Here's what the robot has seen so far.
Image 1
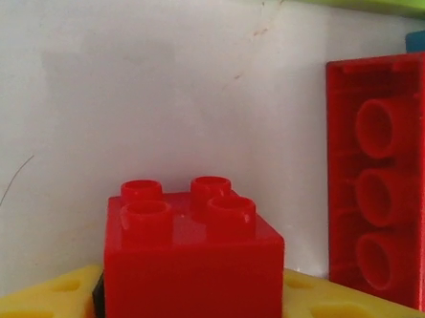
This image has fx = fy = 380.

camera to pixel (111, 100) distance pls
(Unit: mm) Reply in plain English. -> The camera sees pixel (111, 100) at a depth of 85 millimeters.
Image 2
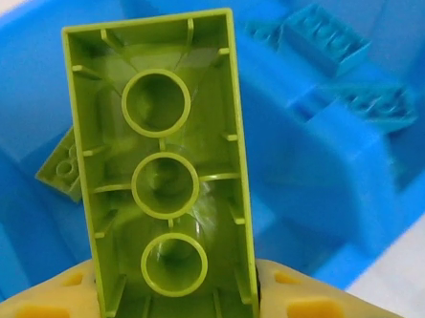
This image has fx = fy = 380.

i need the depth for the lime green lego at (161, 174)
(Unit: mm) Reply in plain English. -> The distance between the lens and the lime green lego at (161, 174) is 84 millimeters.
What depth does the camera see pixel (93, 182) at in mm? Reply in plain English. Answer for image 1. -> Pixel (93, 182) sits 87 millimeters from the camera.
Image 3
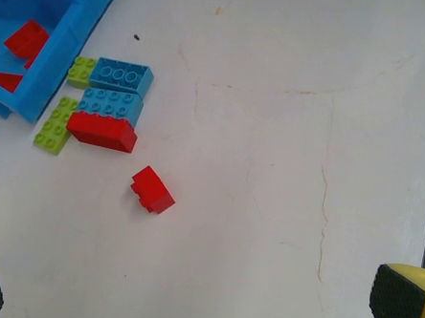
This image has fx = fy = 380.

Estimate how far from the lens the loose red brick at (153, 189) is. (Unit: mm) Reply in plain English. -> The loose red brick at (153, 189) sits 320 millimeters from the camera.
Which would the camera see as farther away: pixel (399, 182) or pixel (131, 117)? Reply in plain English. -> Between pixel (399, 182) and pixel (131, 117), the greater distance from the camera belongs to pixel (131, 117).
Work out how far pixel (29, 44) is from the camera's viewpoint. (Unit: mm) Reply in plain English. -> Pixel (29, 44) appears at a camera distance of 430 millimeters.
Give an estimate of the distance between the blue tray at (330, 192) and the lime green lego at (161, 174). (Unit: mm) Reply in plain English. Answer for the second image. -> Taking depth into account, the blue tray at (330, 192) and the lime green lego at (161, 174) are 124 millimeters apart.
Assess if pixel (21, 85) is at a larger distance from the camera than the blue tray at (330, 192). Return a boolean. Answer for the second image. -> True
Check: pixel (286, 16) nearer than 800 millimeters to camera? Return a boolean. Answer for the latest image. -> True
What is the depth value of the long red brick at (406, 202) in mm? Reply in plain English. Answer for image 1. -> Looking through the camera, the long red brick at (406, 202) is about 78 millimeters away.
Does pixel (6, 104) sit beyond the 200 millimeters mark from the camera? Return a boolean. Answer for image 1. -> False
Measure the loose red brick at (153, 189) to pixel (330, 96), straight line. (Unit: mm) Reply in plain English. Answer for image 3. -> The Euclidean distance from the loose red brick at (153, 189) to pixel (330, 96) measures 187 millimeters.
